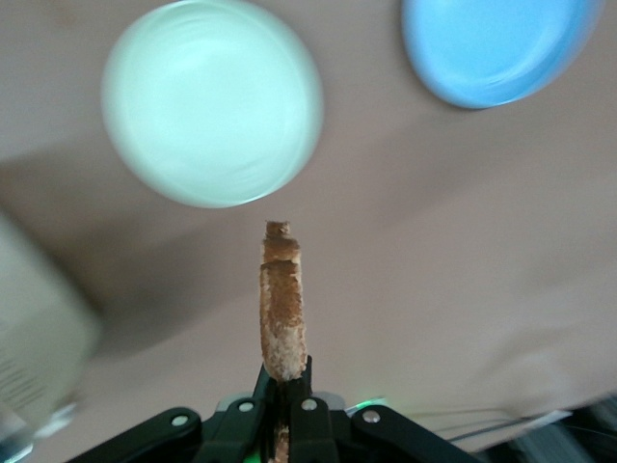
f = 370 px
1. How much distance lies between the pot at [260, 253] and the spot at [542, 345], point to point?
I can't see the pot here.
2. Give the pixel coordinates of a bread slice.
[281, 309]
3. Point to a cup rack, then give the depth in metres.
This image doesn't seem to have a cup rack in it.
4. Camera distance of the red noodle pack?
The camera can't see the red noodle pack from here.
